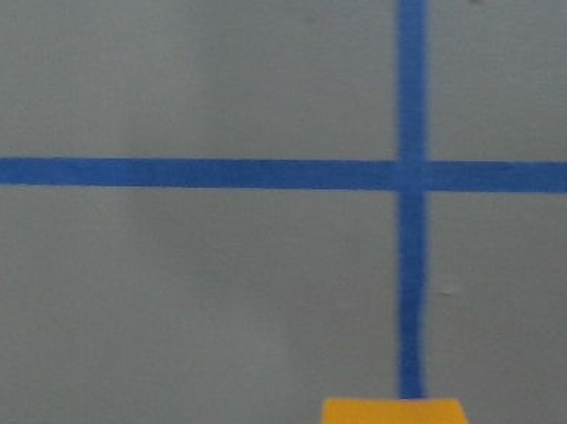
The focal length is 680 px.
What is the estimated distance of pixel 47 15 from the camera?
24.0 cm

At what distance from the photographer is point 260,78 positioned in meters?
0.226

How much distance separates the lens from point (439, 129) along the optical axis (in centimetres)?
21.4

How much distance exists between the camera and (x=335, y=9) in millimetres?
219

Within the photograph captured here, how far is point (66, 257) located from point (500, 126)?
15.3 centimetres

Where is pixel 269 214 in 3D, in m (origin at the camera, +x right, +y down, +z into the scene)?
(-0.005, 0.001, 0.227)

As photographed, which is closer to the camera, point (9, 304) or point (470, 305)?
point (470, 305)

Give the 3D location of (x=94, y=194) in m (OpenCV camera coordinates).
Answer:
(-0.065, -0.006, 0.240)

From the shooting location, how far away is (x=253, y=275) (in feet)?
0.753

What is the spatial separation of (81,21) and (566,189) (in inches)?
6.72

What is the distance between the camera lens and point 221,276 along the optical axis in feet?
0.761

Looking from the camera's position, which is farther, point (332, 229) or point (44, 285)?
point (44, 285)

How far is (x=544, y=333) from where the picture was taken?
21.1 centimetres

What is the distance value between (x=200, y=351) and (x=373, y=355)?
5.9 centimetres

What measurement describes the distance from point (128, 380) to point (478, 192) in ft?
0.444

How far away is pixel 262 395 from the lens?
0.231 meters

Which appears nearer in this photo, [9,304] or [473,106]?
[473,106]

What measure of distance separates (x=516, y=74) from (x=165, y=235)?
127 millimetres

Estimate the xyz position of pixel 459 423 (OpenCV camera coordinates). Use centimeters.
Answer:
(3.6, 4.3, 13.6)

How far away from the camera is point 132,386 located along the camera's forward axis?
241 mm

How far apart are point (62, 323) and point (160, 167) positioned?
0.065 meters
